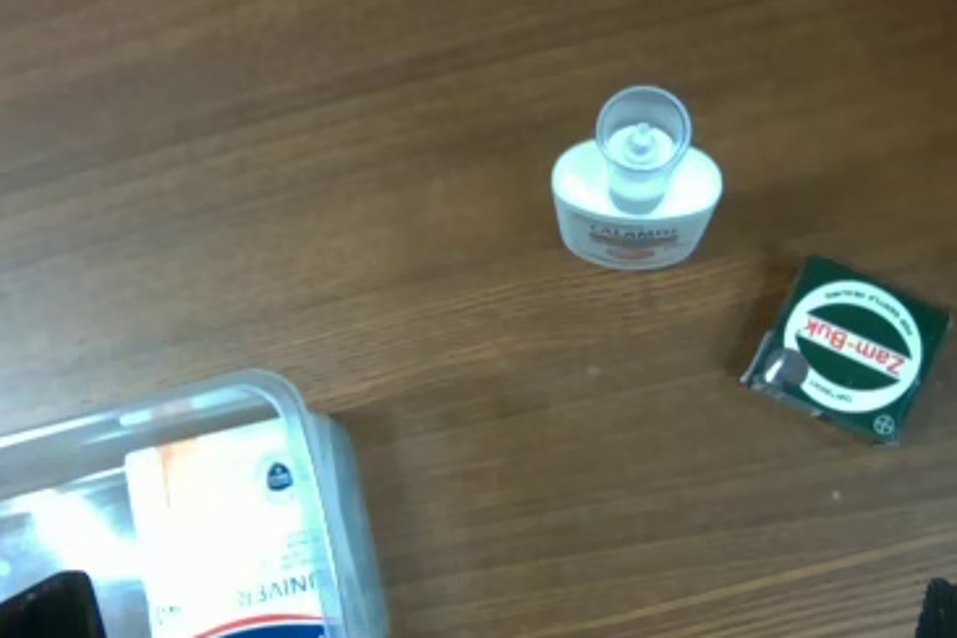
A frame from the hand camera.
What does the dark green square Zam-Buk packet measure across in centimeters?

Measured across, the dark green square Zam-Buk packet comes to 6.5 centimeters.

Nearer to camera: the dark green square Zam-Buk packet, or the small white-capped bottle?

Weighing the dark green square Zam-Buk packet against the small white-capped bottle for camera distance, the nearer is the small white-capped bottle.

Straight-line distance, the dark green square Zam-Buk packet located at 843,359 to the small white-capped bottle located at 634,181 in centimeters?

The direct distance between the dark green square Zam-Buk packet located at 843,359 and the small white-capped bottle located at 634,181 works out to 13.6 centimeters.

